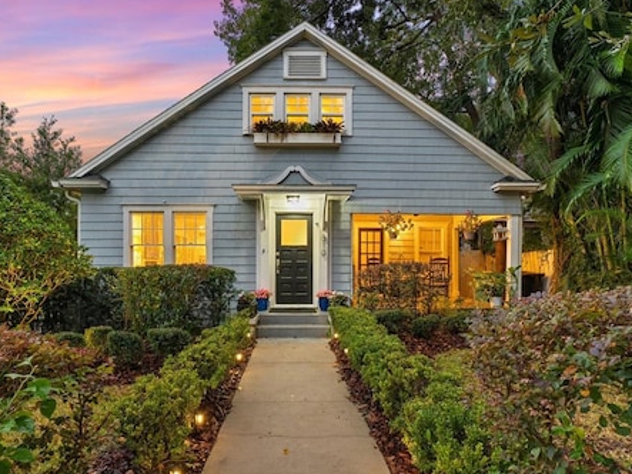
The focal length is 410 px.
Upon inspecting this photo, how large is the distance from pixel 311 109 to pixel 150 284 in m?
5.44

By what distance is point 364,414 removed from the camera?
4.07 metres

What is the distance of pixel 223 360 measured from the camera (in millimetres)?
4401

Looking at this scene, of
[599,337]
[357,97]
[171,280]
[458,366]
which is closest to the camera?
[599,337]

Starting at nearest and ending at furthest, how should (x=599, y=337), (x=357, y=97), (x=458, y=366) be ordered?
(x=599, y=337)
(x=458, y=366)
(x=357, y=97)

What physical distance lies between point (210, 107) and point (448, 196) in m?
5.78

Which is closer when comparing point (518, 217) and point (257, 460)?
point (257, 460)

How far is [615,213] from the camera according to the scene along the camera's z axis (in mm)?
7501

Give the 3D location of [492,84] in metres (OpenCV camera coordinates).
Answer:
(5.36, -4.60, 13.21)

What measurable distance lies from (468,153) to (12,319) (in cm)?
978

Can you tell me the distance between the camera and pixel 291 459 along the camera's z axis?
3.13m

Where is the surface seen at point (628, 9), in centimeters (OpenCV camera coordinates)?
(518, -376, 738)

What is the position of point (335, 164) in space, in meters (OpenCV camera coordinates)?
(0.43, -1.62, 9.58)

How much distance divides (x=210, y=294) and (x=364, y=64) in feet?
19.9

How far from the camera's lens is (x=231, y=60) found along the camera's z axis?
1639cm

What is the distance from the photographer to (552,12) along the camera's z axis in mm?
3253

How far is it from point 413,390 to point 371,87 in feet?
26.1

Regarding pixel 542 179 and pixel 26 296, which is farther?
pixel 542 179

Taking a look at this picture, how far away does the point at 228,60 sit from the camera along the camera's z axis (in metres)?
16.4

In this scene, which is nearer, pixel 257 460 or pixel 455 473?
pixel 455 473

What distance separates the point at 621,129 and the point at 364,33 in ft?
34.9

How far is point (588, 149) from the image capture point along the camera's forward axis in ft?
26.1

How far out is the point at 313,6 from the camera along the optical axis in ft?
49.3
